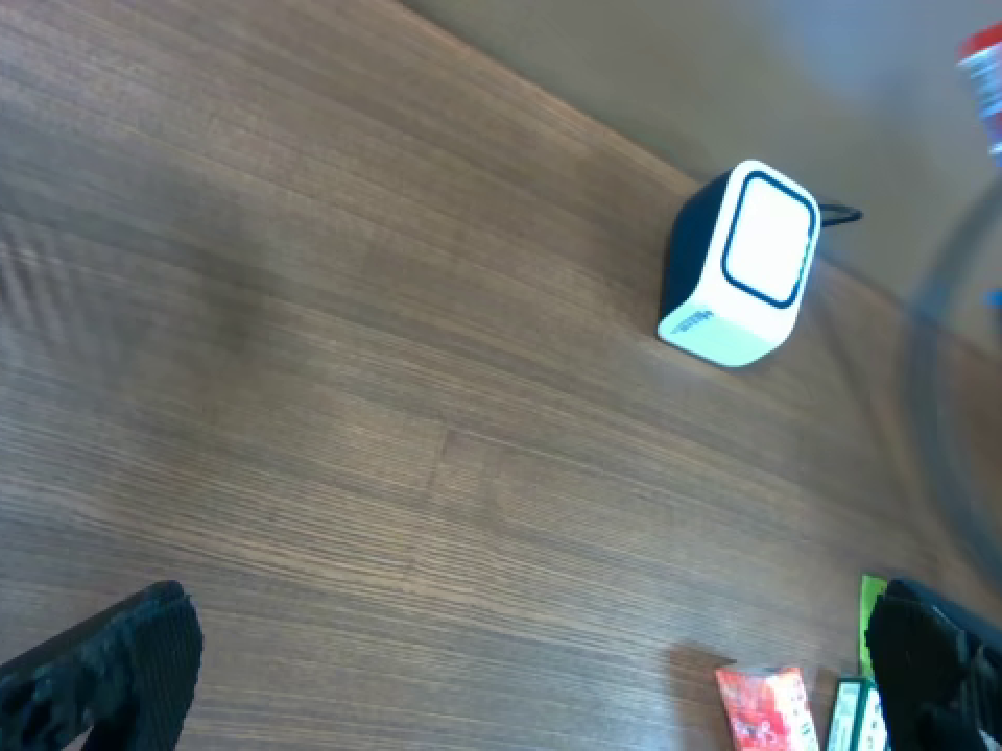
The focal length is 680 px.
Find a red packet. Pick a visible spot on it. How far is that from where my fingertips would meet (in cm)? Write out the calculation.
Where the fingertips would meet: pixel (530, 617), depth ≈ 9.5 cm
Red packet: pixel (767, 701), depth ≈ 40.0 cm
Ahead = object depth − fingertip depth = 40.0 − 9.5 = 30.5 cm
Right of the fingertips ≈ 13.7 cm
Down from the fingertips ≈ 15.9 cm
Distance = √(ahead² + right² + down²) = √(30.5² + 13.7² + 15.9²) = 37.0 cm
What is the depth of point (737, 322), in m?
0.466
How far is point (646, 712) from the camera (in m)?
0.405
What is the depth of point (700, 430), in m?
0.493
